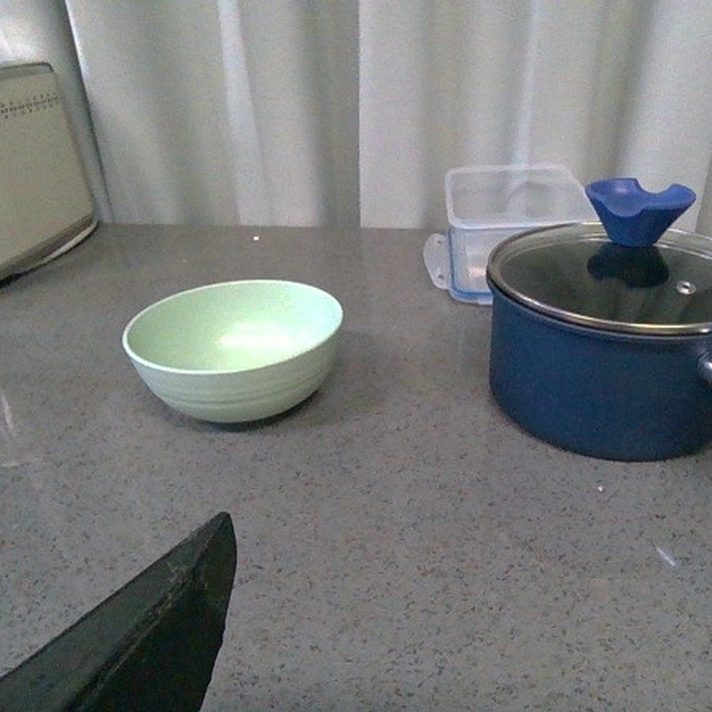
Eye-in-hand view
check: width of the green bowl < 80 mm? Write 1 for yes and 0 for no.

0

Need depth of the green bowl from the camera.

Approx. 448 mm

